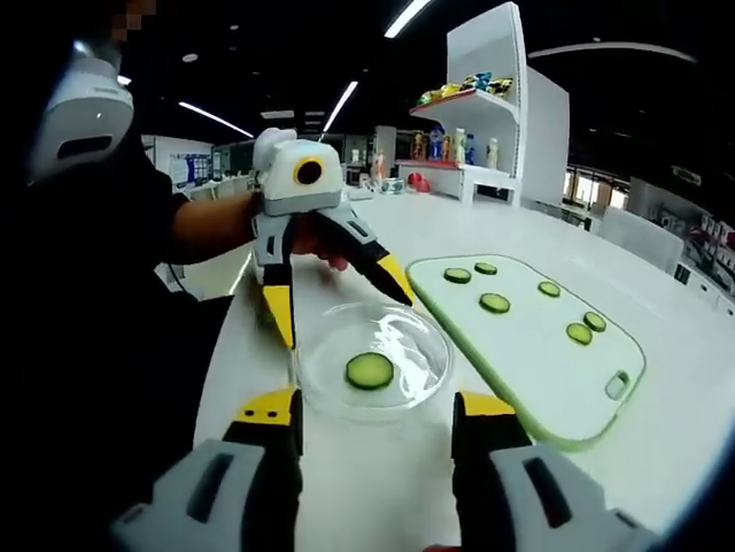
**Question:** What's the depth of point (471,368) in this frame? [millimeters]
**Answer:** approximately 161 millimeters

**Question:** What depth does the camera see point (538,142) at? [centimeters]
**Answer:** approximately 215.6 centimeters

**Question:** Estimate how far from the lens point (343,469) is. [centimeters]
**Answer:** approximately 9.4 centimeters

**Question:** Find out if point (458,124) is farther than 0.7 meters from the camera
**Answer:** yes

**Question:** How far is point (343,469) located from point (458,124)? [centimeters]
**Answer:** approximately 163.1 centimeters

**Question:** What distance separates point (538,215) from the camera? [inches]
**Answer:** approximately 34.5 inches

